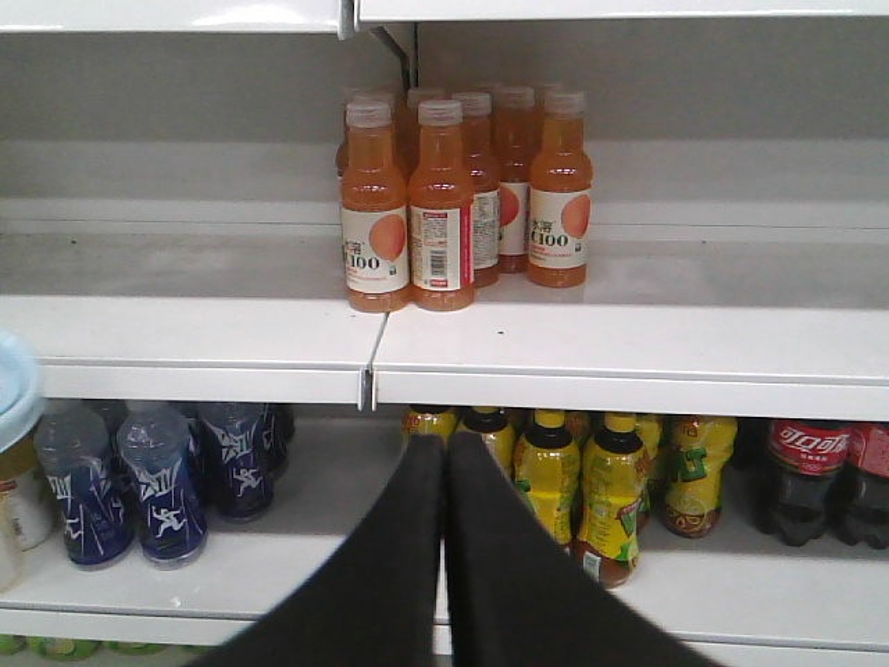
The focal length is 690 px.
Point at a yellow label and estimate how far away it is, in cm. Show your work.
Position in the image: (702, 441)
Opposite edges: (670, 462), (722, 467)
Span in pixels = √((722 − 670)² + (467 − 462)²) = 52 px
Physical span ≈ 5.4 cm
Depth = focal length × physical span / span in pixels = 690 × 5.4 / 52 = 71.7 cm
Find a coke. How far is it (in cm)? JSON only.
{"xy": [807, 452], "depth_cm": 72.7}
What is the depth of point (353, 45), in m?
0.796
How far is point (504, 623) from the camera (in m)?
0.065
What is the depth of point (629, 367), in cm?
57.2
